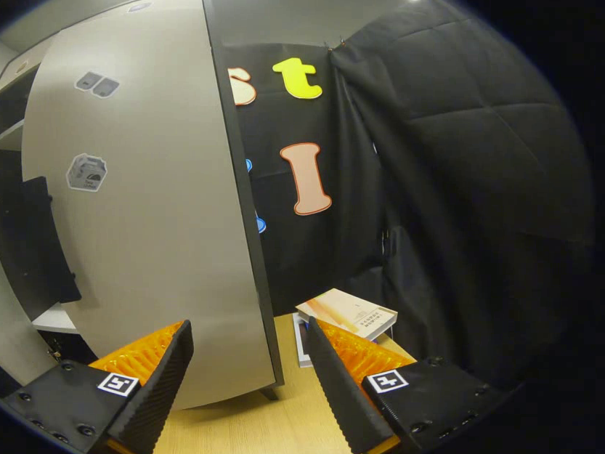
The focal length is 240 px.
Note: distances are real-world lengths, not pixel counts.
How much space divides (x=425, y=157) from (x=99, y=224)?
2.852ft

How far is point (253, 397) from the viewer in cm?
38.9

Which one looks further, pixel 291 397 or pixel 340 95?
pixel 340 95

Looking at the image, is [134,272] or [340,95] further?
[340,95]

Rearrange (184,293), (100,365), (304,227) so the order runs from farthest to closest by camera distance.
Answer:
(304,227), (184,293), (100,365)

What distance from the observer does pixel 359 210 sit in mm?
960

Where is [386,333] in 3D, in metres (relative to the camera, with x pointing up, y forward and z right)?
(-0.553, 0.943, 0.426)

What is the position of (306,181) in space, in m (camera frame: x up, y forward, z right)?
(0.195, 0.873, 0.021)

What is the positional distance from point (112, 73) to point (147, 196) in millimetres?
181

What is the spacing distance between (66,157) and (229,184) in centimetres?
18.6

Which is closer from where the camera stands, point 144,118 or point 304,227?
point 144,118

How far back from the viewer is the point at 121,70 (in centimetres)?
13.8

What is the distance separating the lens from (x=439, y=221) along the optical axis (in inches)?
28.20

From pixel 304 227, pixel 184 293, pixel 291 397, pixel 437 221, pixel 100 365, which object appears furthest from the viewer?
pixel 304 227

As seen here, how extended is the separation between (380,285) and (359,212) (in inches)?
14.61

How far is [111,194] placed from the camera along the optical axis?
0.541 ft

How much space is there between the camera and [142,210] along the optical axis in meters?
0.187

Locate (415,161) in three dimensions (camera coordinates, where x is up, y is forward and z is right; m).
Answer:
(0.259, 0.739, 0.424)

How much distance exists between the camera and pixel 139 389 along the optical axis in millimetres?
48

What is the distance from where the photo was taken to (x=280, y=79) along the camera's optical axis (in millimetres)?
800

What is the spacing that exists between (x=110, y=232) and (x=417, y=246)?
957 mm

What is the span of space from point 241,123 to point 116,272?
747 millimetres

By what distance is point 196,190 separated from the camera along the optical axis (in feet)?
0.712
